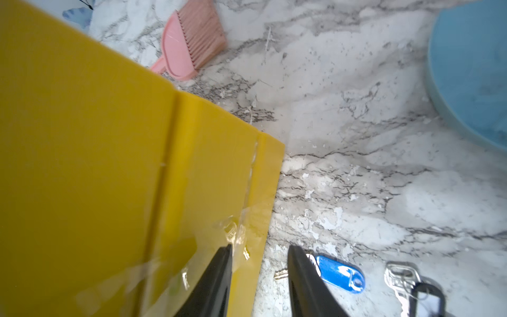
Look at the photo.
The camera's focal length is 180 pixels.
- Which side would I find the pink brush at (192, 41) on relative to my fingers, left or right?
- Left for the pink brush at (192, 41).
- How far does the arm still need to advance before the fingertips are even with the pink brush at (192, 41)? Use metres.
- Estimated 0.258 m.
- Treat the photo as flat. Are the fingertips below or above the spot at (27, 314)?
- In the photo, the fingertips are above the spot at (27, 314).
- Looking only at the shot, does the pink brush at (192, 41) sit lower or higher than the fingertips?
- In the shot, the pink brush at (192, 41) appears higher than the fingertips.
